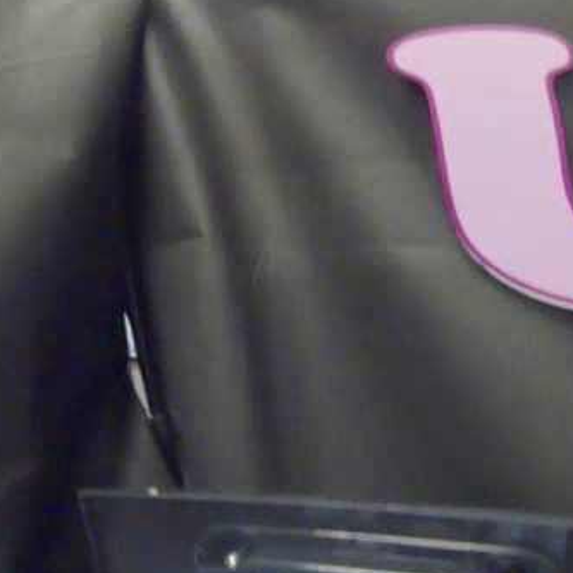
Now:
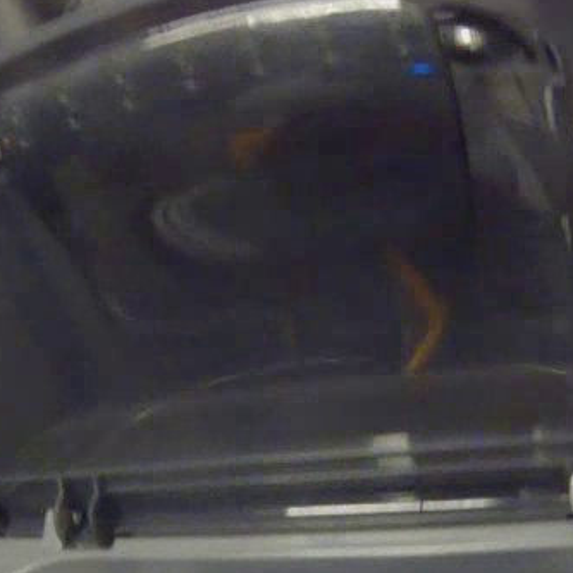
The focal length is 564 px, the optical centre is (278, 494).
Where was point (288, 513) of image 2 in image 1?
out of view
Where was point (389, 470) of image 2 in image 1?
out of view
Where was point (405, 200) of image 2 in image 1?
out of view
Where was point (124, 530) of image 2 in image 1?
out of view
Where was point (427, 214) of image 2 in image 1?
out of view
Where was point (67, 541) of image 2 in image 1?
out of view
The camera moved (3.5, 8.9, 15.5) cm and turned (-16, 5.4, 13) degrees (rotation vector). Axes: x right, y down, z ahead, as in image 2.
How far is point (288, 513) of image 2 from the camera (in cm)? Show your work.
Same point in image 1: out of view, so can't triangulate
Depth by eye: about 22.2 cm
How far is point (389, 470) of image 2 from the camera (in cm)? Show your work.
Same point in image 1: out of view, so can't triangulate
Depth by eye: about 21.4 cm
